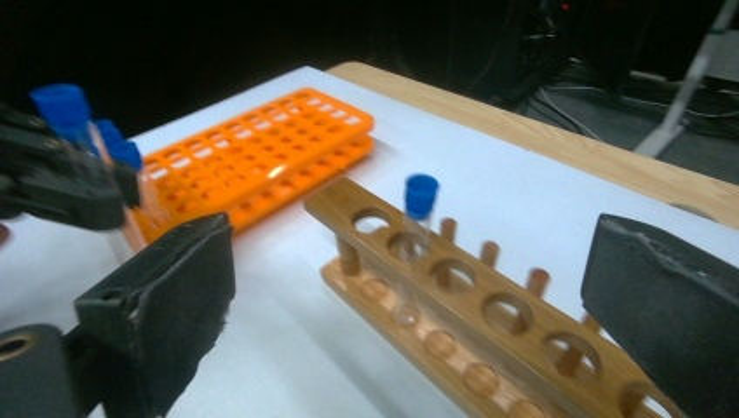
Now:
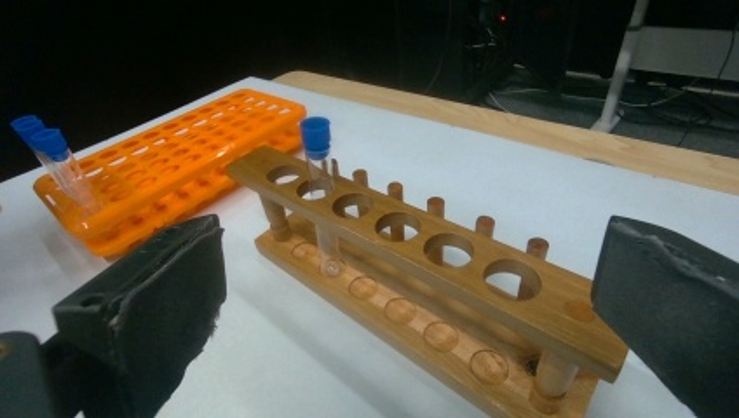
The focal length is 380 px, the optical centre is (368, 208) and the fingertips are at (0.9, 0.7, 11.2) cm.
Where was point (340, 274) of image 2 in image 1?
[414, 324]
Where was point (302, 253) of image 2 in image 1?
[372, 292]
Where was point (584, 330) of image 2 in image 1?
out of view
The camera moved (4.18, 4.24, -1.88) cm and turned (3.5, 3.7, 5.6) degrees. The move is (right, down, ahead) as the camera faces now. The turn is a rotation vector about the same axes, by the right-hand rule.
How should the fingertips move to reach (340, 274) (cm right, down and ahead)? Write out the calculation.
Same point in image 1: (414, 324)
Lens distortion: small
Without the rotation = (414, 324) rotated by (-3.5, -3.7, -5.6) degrees = (402, 345)
Shift in y = 345 − 274 = 71 px
Pixels from centre = 345 − 208 = 137 px
Depth = (focal length × move down − pixels from centre × move ahead) ÷ shift = (380 × 4.24 − 137 × (-1.88)) ÷ 71 = (1611.2 − (-257.56)) ÷ 71 = 1868.76 ÷ 71 = 26.3 cm
Right of the camera = (x − centre x) × depth ÷ focal length = (340 − 368) × 26.3 ÷ 380 = -1.9 cm
Down from the camera = (y − centre y) × depth ÷ focal length = (274 − 208) × 26.3 ÷ 380 = 4.6 cm
Offset = (right, down, depth) − fingertips = (-1.9, 4.6, 26.3) − (0.9, 0.7, 11.2) = (-2.8, 3.9, 15.1) cm
If I closed now, would that point be between the fingertips? no
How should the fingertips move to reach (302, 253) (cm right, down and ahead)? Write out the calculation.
Same point in image 1: (372, 292)
Lens distortion: small
Without the rotation = (372, 292) rotated by (-3.5, -3.7, -5.6) degrees = (357, 317)
Shift in y = 317 − 253 = 64 px
Pixels from centre = 317 − 208 = 109 px
Depth = (focal length × move down − pixels from centre × move ahead) ÷ shift = (380 × 4.24 − 109 × (-1.88)) ÷ 64 = (1611.2 − (-204.92)) ÷ 64 = 1816.12 ÷ 64 = 28.4 cm
Right of the camera = (x − centre x) × depth ÷ focal length = (302 − 368) × 28.4 ÷ 380 = -4.9 cm
Down from the camera = (y − centre y) × depth ÷ focal length = (253 − 208) × 28.4 ÷ 380 = 3.4 cm
Offset = (right, down, depth) − fingertips = (-4.9, 3.4, 28.4) − (0.9, 0.7, 11.2) = (-5.8, 2.7, 17.2) cm
If I closed now, would that point be between the fingertips? no
